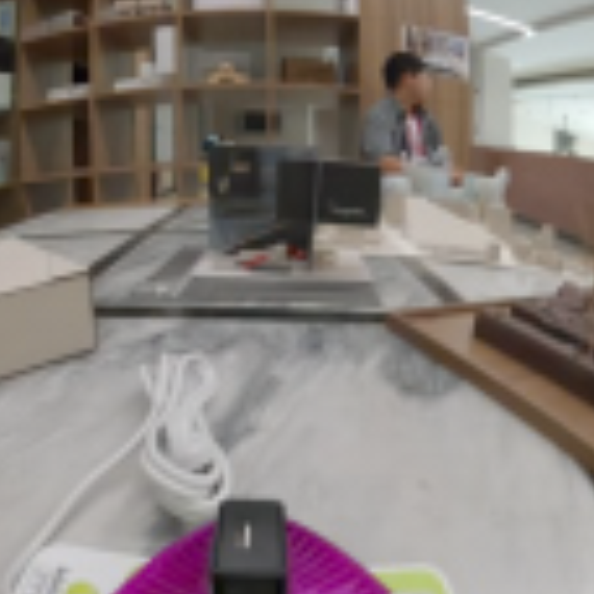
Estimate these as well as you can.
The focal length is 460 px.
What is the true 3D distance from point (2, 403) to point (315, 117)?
~729.2 centimeters
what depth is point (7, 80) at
~221.0 centimeters
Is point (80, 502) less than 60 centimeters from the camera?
yes
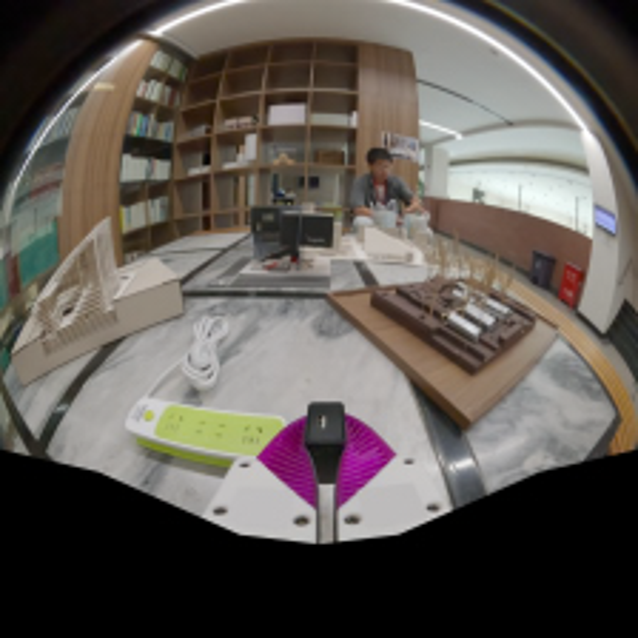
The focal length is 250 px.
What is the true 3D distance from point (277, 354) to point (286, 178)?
~798.8 centimeters
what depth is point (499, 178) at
~431.9 centimeters
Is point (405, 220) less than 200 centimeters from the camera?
yes
